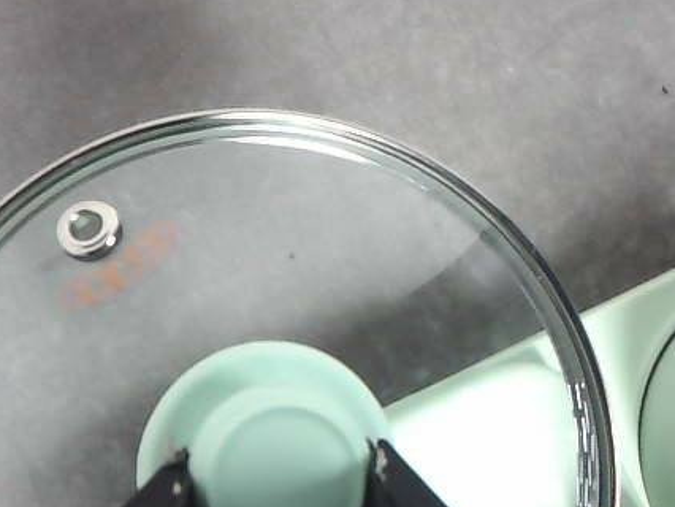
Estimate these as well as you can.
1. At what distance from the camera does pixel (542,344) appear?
27.1cm
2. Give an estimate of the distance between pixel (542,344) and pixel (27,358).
23.2cm
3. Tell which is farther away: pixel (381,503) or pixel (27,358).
pixel (27,358)
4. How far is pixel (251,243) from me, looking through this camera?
35.7cm
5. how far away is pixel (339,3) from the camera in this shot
40.0cm
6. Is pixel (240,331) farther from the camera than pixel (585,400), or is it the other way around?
pixel (240,331)
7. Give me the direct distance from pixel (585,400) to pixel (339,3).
29.6cm
